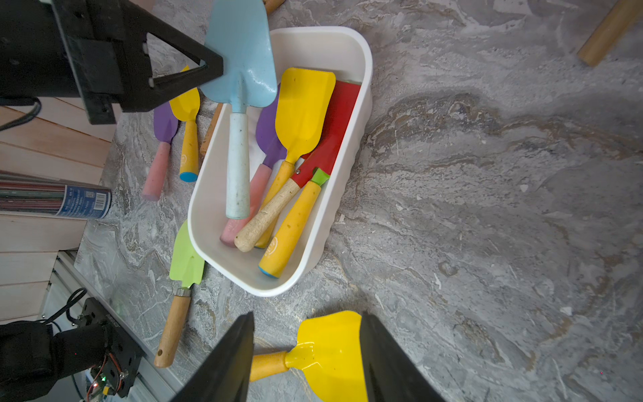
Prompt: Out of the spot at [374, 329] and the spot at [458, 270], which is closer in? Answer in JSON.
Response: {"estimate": "spot at [374, 329]"}

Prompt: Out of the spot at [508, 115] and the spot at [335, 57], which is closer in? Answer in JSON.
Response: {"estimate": "spot at [508, 115]"}

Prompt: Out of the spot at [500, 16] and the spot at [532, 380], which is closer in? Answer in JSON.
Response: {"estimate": "spot at [532, 380]"}

